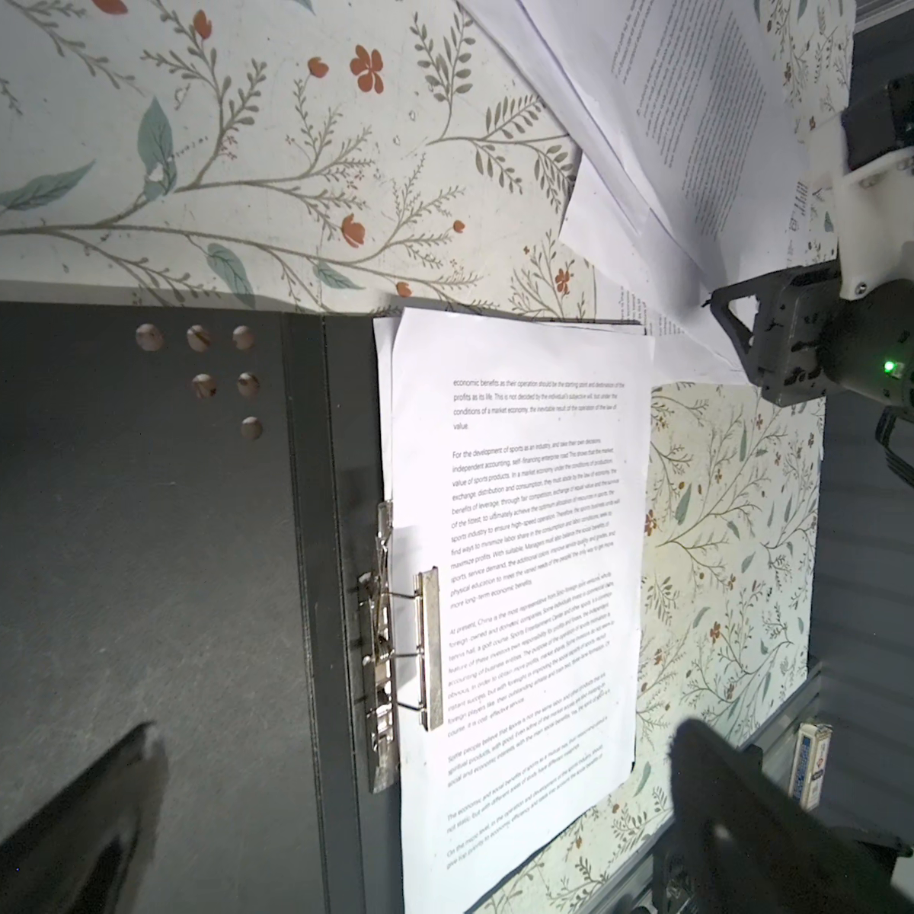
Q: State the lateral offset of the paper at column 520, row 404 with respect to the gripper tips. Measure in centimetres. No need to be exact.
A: Probably 6 centimeters right.
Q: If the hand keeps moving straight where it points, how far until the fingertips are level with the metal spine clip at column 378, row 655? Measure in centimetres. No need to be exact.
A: 11 centimeters or so.
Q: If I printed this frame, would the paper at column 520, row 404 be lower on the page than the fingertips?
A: No.
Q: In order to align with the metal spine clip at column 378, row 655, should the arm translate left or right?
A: Going by the photo, left.
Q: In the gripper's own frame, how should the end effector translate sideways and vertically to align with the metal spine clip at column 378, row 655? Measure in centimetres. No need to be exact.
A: It's 2 centimeters left and 9 centimeters down.
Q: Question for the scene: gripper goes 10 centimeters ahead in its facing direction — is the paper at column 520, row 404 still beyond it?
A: Yes.
